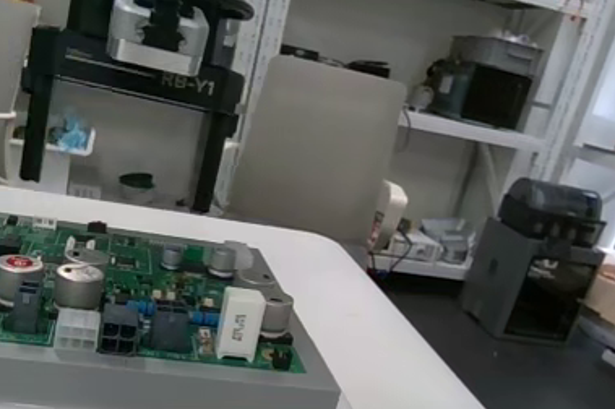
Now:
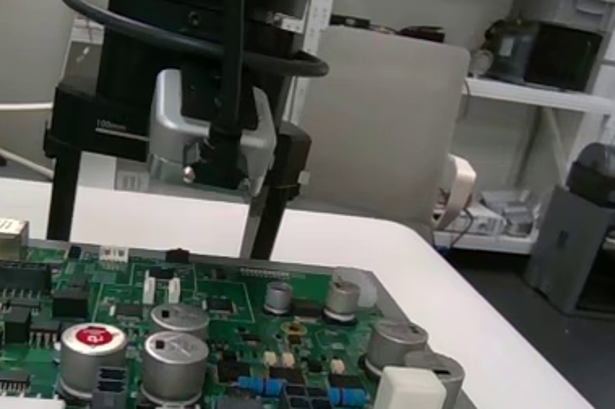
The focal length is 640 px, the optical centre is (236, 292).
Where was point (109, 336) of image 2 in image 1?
[31, 263]
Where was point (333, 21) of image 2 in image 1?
[283, 51]
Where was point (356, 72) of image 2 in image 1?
[300, 99]
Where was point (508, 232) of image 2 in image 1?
[445, 259]
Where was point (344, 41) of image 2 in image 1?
[291, 68]
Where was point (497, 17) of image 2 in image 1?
[438, 56]
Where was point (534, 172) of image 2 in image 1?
[470, 203]
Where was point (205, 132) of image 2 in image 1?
moved
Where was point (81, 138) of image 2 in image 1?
moved
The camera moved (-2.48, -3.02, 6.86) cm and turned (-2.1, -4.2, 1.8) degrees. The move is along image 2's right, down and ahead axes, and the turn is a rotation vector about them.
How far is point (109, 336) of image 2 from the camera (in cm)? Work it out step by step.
In image 1: (31, 263)
Lens distortion: small
Without the rotation = (31, 263) rotated by (2.1, 4.2, -1.8) degrees = (80, 246)
Parallax in y = 246 - 336 = -90 px
Pixels from centre = 246 - 292 = -46 px
Depth = (focal length · move down - pixels from centre · move ahead) / parallax = (640 · (-3.02) - (-46) · 6.86) / (-90) = (-1932.8 - (-315.56)) / (-90) = -1617.24 / (-90) = 18.0 cm
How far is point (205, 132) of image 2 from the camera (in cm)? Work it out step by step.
In image 1: it moved, so can't triangulate
Depth by eye ≈ 20.3 cm
